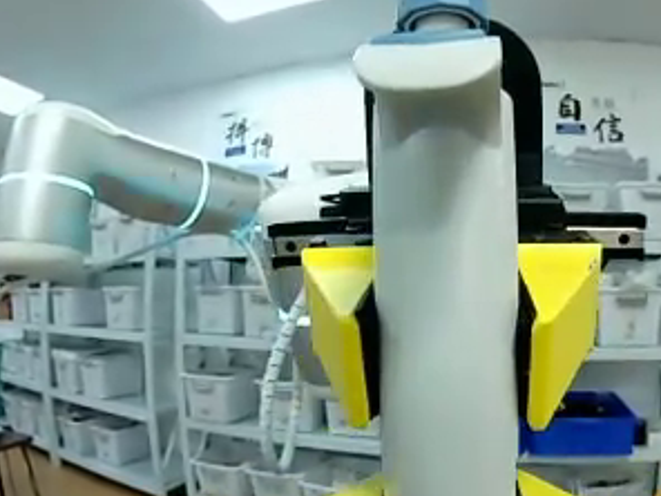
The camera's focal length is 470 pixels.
Prompt: distance from camera to point (358, 18)? Answer in centimeters. Just the number.
Response: 238

Prompt: Can you tell how far point (215, 327) is from the camera? Answer in centimeters. Just the number.
Response: 228

Prompt: Which sits in front relative to the camera, point (79, 414) or point (150, 334)?
Response: point (150, 334)

Prompt: Please give distance of point (248, 334) from point (150, 334). Answer in centimeters. Just the number.
Response: 60

Prompt: What depth would a depth sensor at the camera report for point (248, 334)? Answer in centimeters. Just the number.
Response: 216

